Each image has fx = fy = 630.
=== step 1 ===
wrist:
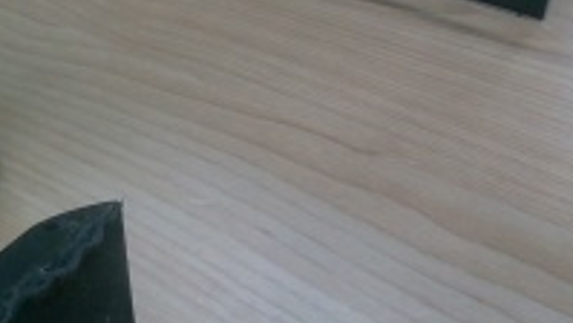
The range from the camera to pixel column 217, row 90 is twenty-six centimetres.
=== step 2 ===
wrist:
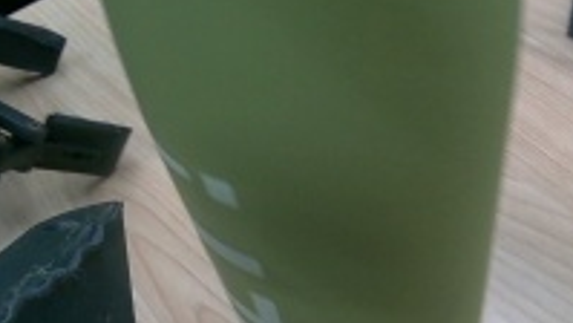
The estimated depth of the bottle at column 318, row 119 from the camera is nine centimetres.
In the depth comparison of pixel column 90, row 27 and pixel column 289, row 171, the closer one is pixel column 289, row 171.
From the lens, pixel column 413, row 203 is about eleven centimetres away.
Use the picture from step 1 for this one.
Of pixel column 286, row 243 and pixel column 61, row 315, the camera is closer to pixel column 61, row 315.
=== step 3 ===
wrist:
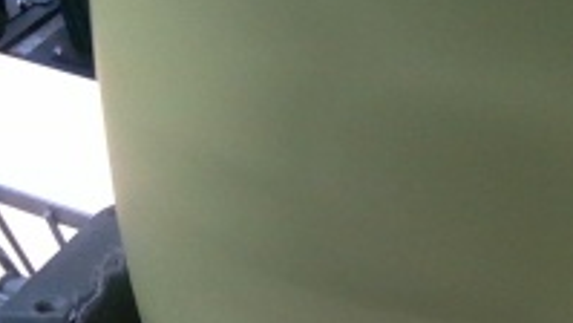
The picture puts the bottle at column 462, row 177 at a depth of four centimetres.
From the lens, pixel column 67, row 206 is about twenty-one centimetres away.
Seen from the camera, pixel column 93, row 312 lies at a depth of seven centimetres.
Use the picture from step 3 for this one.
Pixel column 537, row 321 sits five centimetres from the camera.
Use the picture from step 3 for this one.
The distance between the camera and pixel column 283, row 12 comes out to four centimetres.
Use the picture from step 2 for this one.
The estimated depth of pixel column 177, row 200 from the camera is twenty-eight centimetres.
